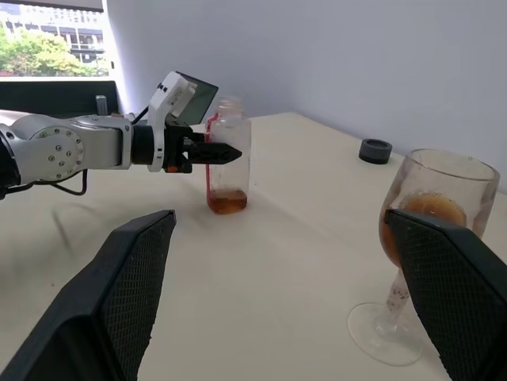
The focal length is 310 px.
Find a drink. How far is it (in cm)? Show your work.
Location: (223, 202)
Edges: (208, 202), (246, 202)
Apparent span = 246 - 208 = 38 px
True span ≈ 5.4 cm
Distance from the camera = focal length * true span / apparent span = 310 * 5.4 / 38 = 44.1 cm
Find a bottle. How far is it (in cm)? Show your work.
Location: (227, 180)
Edges: (228, 97), (228, 213)
Apparent span = 213 - 97 = 116 px
True span ≈ 15.5 cm
Distance from the camera = focal length * true span / apparent span = 310 * 15.5 / 116 = 41.4 cm
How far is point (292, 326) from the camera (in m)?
0.282
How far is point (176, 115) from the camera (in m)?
0.354
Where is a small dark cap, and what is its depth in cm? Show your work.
Location: (375, 151)
Edges: (360, 147), (389, 155)
Apparent span = sqrt((389 - 360)^2 + (155 - 147)^2) = 30 px
True span ≈ 5.9 cm
Distance from the camera = focal length * true span / apparent span = 310 * 5.9 / 30 = 61.0 cm
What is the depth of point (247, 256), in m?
0.361
